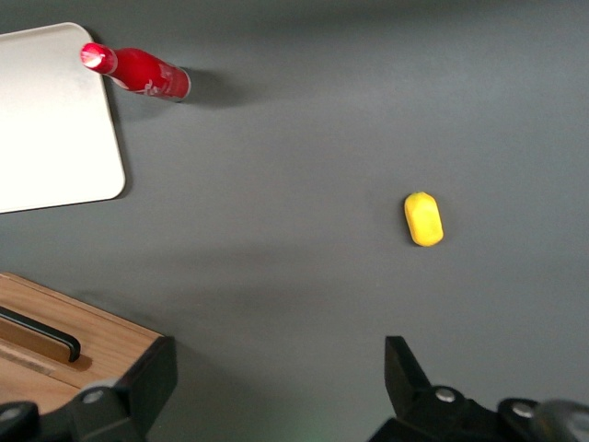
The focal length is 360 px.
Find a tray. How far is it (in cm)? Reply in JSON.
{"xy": [56, 120], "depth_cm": 56.7}
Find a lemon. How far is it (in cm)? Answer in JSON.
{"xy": [422, 217], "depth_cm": 50.4}
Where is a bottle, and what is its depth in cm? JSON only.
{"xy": [137, 72], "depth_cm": 41.5}
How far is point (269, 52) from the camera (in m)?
0.518
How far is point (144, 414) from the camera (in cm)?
11.2
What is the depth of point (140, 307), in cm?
62.7
